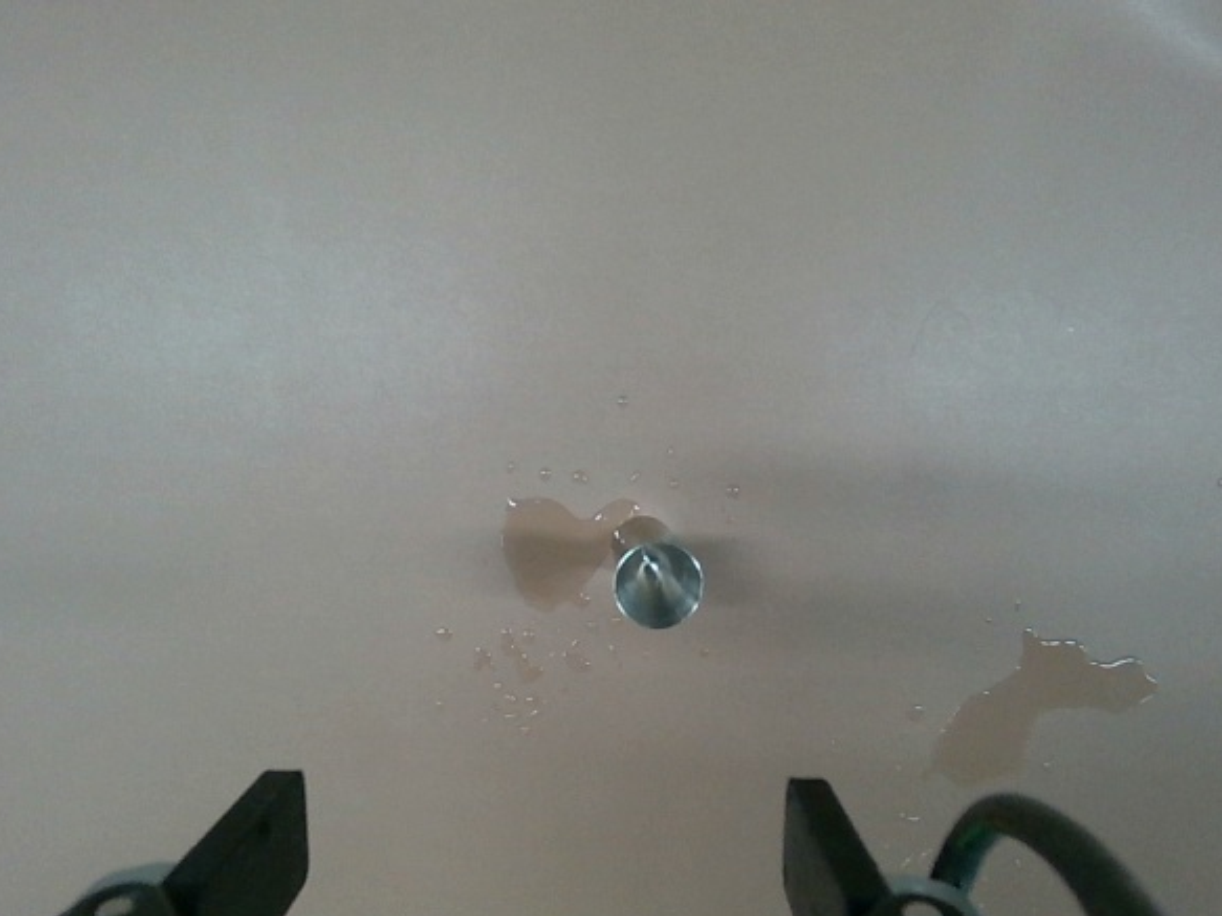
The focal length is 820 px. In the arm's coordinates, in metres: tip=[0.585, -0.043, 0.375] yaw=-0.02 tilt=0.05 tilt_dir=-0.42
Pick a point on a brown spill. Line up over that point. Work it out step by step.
Brown spill: pixel (556, 550)
Spot straight below the gripper: (556, 544)
Error right in the image ~ 0.000 m
Error up in the image ~ -0.004 m
Image right, in the arm's axes = (cos(yaw), sin(yaw)) = (cos(-0.02), sin(-0.02)) = (1.000, -0.020)
Image up, in the arm's axes = (-sin(yaw), cos(yaw)) = (0.020, 1.000)
Move = error right * image right + error up * image up = 0.000 * (1.000, -0.020) + (-0.004) * (0.020, 1.000) = (0.000, -0.004) m
Goal = tip + move = (0.585, -0.043) + (0.000, -0.004) = (0.585, -0.047) m
Length of the move = sqrt(0.000**2 + (-0.004)**2) = 0.004 m
Already lined up (within 0.02 m)? 0.004 < 0.02, so yes
